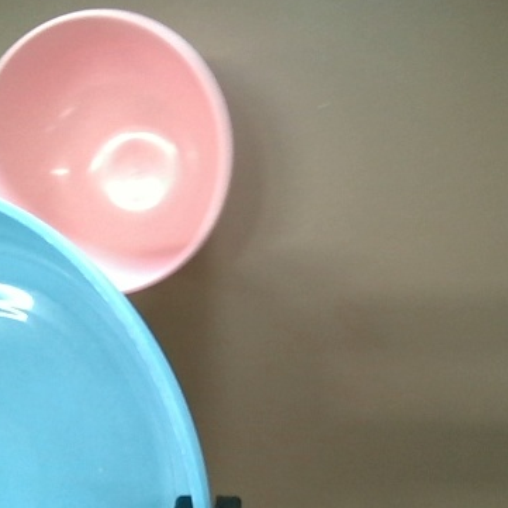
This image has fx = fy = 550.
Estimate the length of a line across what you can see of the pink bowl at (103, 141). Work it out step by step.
True size: about 13.3 cm
Opposite edges: (0, 57), (220, 212)
Size in pixels = sqrt((220 - 0)^2 + (212 - 57)^2) = 269 px
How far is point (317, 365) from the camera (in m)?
0.317
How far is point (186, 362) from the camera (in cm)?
33.0
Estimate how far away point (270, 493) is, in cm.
33.4
